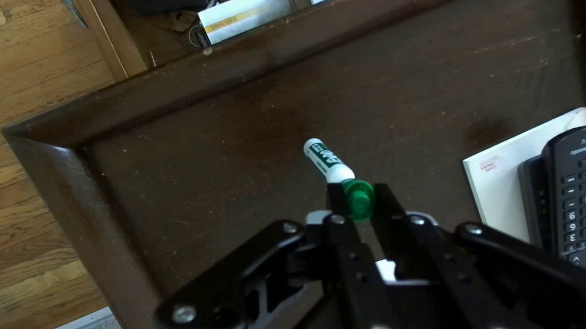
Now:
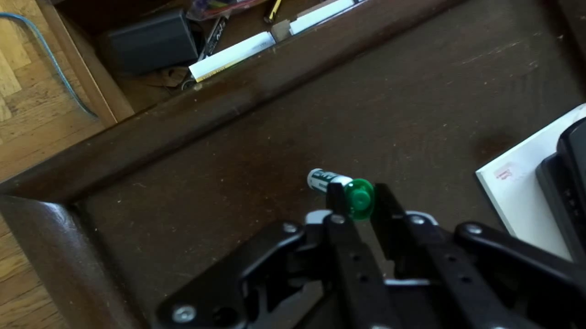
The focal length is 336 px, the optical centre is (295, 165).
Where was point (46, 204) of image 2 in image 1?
[57, 149]
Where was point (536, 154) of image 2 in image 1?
[523, 152]
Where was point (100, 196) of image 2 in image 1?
[107, 144]
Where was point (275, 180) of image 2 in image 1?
[274, 147]
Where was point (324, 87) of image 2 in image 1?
[333, 61]
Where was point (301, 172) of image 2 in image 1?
[299, 142]
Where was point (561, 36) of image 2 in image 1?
[579, 36]
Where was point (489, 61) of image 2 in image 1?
[501, 53]
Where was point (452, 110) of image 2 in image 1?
[454, 99]
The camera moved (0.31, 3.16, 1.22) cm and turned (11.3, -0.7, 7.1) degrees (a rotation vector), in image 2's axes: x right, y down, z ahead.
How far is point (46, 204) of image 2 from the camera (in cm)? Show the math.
Match in image 1: (57, 149)
Lens distortion: small
Corrected for the turn = (57, 149) rotated by (-11.3, 0.7, -7.1) degrees = (63, 245)
Parallax in y = 245 - 204 = 41 px
Pixels from centre = 245 - 165 = 80 px
Depth = (focal length × move down - pixels from centre × move ahead) / parallax = (336 × 3.16 - 80 × 1.22) / 41 = (1061.76 - 97.6) / 41 = 964.16 / 41 = 23.5 cm
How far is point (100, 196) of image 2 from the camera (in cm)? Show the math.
Match in image 1: (107, 144)
Lens distortion: small
Corrected for the turn = (107, 144) rotated by (-11.3, 0.7, -7.1) degrees = (113, 234)
Parallax in y = 234 - 196 = 38 px
Pixels from centre = 234 - 165 = 69 px
Depth = (focal length × move down - pixels from centre × move ahead) / parallax = (336 × 3.16 - 69 × 1.22) / 38 = (1061.76 - 84.18) / 38 = 977.58 / 38 = 25.7 cm
